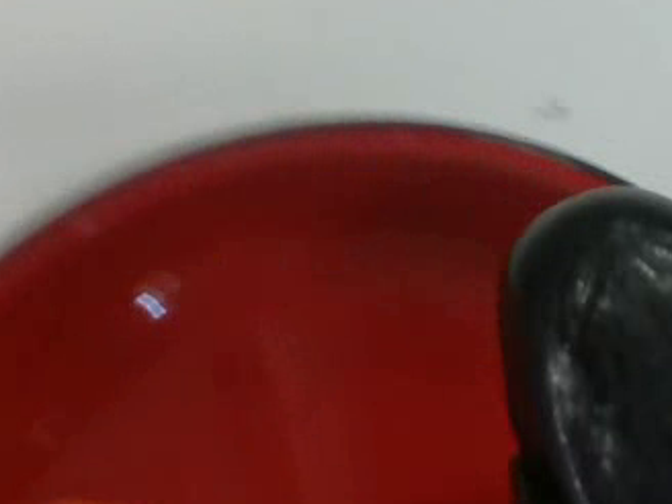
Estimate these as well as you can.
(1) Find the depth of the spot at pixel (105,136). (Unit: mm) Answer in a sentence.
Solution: The spot at pixel (105,136) has a depth from the camera of 345 millimetres.
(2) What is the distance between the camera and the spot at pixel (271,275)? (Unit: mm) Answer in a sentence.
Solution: The scene depth at the spot at pixel (271,275) is 317 millimetres.
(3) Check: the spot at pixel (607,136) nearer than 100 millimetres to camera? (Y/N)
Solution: N
